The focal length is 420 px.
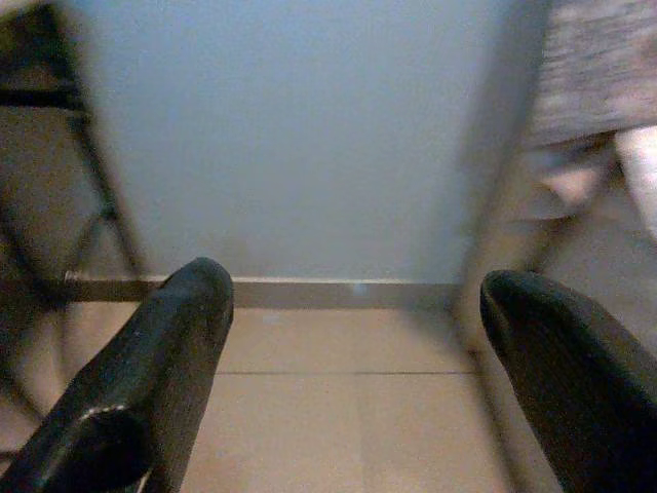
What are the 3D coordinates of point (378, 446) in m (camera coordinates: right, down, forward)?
(0.093, 0.380, 0.790)

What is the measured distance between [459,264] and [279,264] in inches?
15.86

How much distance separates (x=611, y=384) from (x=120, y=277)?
3.404ft

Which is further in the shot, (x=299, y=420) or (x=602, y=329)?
(x=299, y=420)

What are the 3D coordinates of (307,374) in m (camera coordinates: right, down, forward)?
(-0.046, 0.274, 0.888)

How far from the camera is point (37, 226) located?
0.866 meters

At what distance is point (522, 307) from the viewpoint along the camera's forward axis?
0.084 meters

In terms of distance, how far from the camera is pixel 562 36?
49.9 cm

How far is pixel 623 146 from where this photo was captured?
0.481 meters

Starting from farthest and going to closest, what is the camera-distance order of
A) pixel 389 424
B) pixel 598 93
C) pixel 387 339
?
pixel 387 339 → pixel 389 424 → pixel 598 93

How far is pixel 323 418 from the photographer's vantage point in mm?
826

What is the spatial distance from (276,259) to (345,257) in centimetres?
15.3

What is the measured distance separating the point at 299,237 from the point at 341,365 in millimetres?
289

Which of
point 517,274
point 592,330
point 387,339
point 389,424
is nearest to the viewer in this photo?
point 592,330

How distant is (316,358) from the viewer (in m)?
0.913

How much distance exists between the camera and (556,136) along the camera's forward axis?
1.763 feet

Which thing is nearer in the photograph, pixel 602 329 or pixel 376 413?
pixel 602 329

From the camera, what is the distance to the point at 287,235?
2.928 ft

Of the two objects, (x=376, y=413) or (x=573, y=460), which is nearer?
(x=573, y=460)

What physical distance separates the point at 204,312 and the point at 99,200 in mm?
878

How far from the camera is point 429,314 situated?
1002mm

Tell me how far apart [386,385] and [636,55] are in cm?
68.6

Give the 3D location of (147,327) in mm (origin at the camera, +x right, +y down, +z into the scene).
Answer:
(-29, 13, 67)
